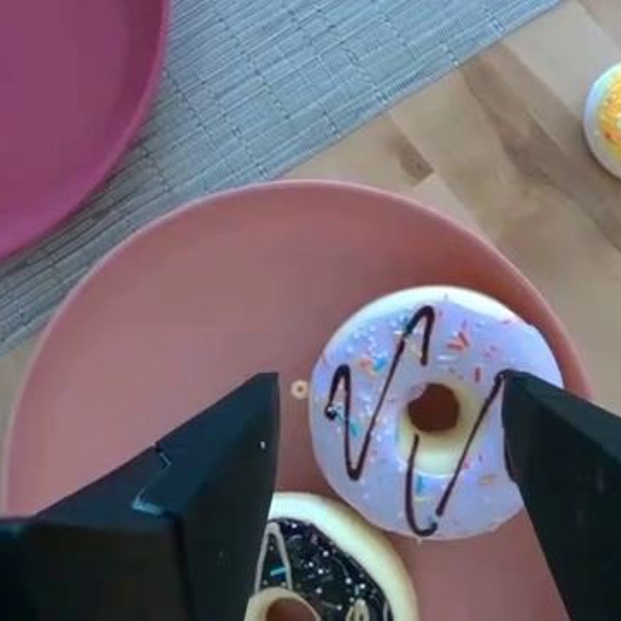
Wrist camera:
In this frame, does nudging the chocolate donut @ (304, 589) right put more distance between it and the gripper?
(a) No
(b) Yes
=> (a) No
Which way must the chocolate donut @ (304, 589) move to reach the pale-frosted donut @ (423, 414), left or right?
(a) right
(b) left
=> (a) right
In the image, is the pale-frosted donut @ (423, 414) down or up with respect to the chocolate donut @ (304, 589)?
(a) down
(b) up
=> (b) up
